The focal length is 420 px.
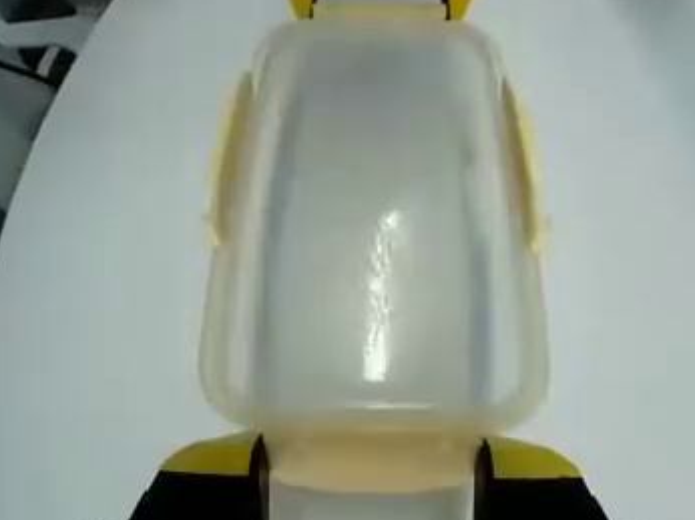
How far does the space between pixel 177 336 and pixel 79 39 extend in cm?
42.3

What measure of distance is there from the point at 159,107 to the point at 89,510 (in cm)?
25.0

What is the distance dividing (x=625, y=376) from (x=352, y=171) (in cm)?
17.7

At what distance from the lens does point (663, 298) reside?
0.198 meters

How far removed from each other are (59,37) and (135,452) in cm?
50.1

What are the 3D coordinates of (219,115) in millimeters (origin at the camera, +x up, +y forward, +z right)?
(89, 244, -79)

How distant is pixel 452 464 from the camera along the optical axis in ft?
0.355

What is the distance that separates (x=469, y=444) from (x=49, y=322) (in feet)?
0.754

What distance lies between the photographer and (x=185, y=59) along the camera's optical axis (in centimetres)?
26.5

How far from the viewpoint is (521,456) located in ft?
0.298

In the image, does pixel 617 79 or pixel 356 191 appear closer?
pixel 356 191

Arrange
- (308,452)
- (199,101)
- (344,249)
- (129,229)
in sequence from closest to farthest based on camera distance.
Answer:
(308,452) < (344,249) < (129,229) < (199,101)

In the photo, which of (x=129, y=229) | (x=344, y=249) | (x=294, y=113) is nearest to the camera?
(x=344, y=249)

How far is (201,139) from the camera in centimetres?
23.9

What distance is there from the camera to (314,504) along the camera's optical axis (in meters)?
0.173

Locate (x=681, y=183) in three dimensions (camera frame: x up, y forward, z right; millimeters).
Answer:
(52, 223, 229)

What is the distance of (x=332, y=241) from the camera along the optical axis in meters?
0.178

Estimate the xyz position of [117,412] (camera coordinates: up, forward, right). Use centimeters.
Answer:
(-7.9, 18.7, -11.9)

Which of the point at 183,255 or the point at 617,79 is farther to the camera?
the point at 617,79

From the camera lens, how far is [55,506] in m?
0.168

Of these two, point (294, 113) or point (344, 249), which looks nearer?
point (344, 249)

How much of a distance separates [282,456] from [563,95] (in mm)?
271

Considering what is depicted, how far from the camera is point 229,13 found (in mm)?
280
